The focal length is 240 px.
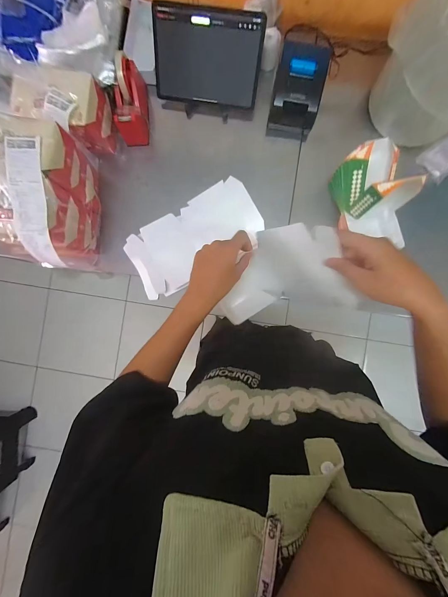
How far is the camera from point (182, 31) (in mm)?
526

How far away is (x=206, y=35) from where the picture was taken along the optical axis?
1.736 feet

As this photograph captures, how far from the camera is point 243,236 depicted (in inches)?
15.59

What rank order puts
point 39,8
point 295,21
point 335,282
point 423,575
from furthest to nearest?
1. point 295,21
2. point 39,8
3. point 335,282
4. point 423,575

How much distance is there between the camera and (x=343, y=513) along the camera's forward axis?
0.176 m

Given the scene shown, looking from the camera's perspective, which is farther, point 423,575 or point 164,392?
point 164,392

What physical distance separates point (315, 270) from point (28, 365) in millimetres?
1852

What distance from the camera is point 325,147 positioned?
0.811 metres

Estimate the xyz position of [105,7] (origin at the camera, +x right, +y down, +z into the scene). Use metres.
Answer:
(-0.257, -0.631, 0.518)

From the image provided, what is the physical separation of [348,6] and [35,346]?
80.09 inches

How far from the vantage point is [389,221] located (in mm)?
561

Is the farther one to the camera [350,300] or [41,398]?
[41,398]

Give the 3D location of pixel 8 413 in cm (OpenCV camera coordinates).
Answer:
(-137.2, 73.8, 150.8)

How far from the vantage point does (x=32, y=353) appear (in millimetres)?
1508

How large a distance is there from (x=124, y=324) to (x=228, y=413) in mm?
1400

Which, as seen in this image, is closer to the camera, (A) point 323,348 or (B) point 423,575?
(B) point 423,575

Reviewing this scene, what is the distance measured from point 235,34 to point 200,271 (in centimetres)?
55.0

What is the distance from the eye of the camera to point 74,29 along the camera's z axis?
1.671ft

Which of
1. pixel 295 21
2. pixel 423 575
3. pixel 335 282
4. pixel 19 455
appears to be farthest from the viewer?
pixel 19 455

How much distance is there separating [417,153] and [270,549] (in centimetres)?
79.9

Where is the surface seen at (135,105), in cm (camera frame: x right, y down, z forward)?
(-21.4, -46.9, 57.9)

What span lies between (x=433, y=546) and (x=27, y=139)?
71.5 cm

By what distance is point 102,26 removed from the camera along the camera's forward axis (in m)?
0.509
